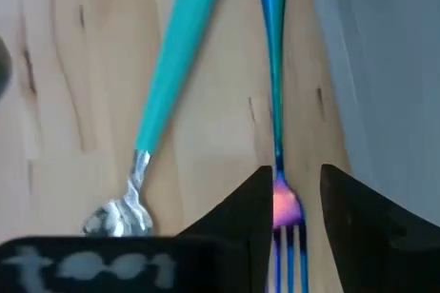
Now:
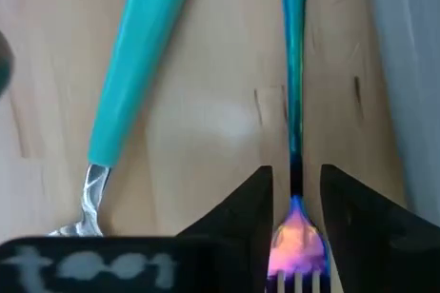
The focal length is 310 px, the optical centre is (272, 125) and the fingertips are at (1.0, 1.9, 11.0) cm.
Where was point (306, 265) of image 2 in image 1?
[288, 221]
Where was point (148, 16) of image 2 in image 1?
[179, 43]
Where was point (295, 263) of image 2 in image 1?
[280, 219]
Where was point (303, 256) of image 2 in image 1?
[285, 213]
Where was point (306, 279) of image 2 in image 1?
[289, 229]
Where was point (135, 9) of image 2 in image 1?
[171, 36]
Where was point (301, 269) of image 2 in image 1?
[284, 223]
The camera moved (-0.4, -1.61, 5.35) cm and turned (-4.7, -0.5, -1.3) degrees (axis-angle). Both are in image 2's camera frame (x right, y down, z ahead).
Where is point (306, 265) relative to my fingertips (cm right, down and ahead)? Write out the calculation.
In image 1: (288, 221)
Lens distortion: small
Corrected for the turn = (288, 221) rotated by (4.7, 0.5, 1.3) degrees = (288, 194)
Parallax in y = 194 − 265 = -71 px
Pixels from centre = 194 − 125 = 69 px
Depth = (focal length × move down − pixels from centre × move ahead) / parallax = (310 × (-1.61) − 69 × 5.35) / (-71) = (-499.1 − 369.15) / (-71) = -868.25 / (-71) = 12.2 cm
Right of the camera = (x − centre x) × depth / focal length = (306 − 272) × 12.2 / 310 = 1.3 cm
Down from the camera = (y − centre y) × depth / focal length = (265 − 125) × 12.2 / 310 = 5.5 cm
Offset = (right, down, depth) − fingertips = (1.3, 5.5, 12.2) − (1.0, 1.9, 11.0) = (0.3, 3.6, 1.2) cm
Is that point where the fingertips would close? no
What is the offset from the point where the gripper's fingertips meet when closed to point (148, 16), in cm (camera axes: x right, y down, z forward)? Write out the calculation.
In image 1: (179, 43)
Lens distortion: small
Corrected for the turn = (179, 43) rotated by (4.7, 0.5, 1.3) degrees = (182, 13)
Parallax in x = 182 − 148 = 34 px
Pixels from centre = 182 − 272 = -90 px
Depth = (focal length × move right − pixels from centre × move ahead) / parallax = (310 × (-0.4) − (-90) × 5.35) / 34 = (-124 − (-481.5)) / 34 = 357.5 / 34 = 10.5 cm
Right of the camera = (x − centre x) × depth / focal length = (148 − 272) × 10.5 / 310 = -4.2 cm
Down from the camera = (y − centre y) × depth / focal length = (16 − 125) × 10.5 / 310 = -3.7 cm
Offset = (right, down, depth) − fingertips = (-4.2, -3.7, 10.5) − (1.0, 1.9, 11.0) = (-5.2, -5.6, -0.5) cm
Is that point where the fingertips would close? no
